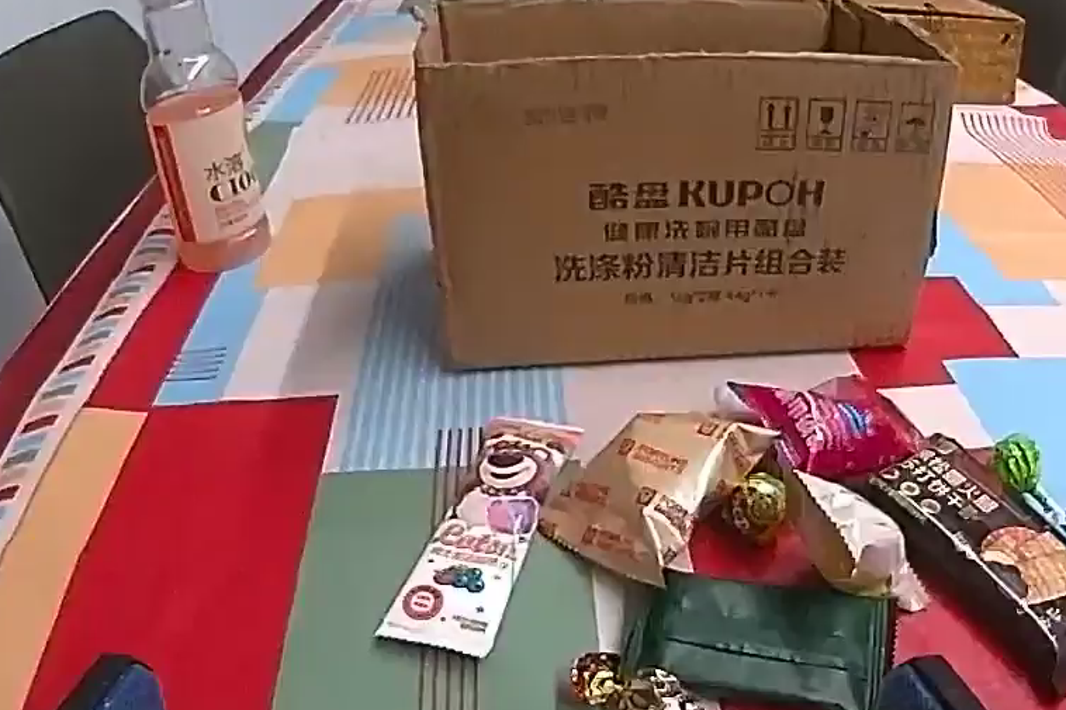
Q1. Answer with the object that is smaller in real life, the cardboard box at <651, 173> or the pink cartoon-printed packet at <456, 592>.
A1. pink cartoon-printed packet

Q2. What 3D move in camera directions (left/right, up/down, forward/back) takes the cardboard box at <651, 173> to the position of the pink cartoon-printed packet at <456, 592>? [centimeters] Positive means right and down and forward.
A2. (-7.7, 16.2, -4.8)

